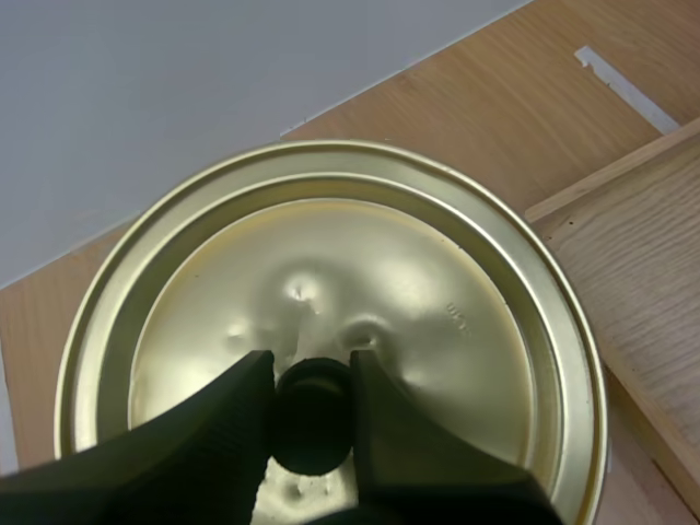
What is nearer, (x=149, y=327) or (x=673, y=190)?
(x=149, y=327)

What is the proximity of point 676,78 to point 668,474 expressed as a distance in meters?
0.237

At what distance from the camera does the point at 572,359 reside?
0.129 metres

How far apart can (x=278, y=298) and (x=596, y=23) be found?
12.08 inches

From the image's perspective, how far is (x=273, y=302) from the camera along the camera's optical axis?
0.145m

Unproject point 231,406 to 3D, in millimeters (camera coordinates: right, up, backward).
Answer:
(-26, -30, -88)

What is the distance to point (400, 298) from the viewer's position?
0.143m

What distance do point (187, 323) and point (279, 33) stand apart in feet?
0.906

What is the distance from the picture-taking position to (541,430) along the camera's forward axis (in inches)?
5.20

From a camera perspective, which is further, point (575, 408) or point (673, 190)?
point (673, 190)

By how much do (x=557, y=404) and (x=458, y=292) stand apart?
0.148ft

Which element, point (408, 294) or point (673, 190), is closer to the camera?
point (408, 294)

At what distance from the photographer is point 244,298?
146mm

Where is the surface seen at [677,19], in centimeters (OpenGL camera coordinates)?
(21.7, 16.5, -28.7)

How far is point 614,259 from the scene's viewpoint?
228 millimetres

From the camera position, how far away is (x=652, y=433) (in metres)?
0.188

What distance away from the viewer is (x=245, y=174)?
0.476ft
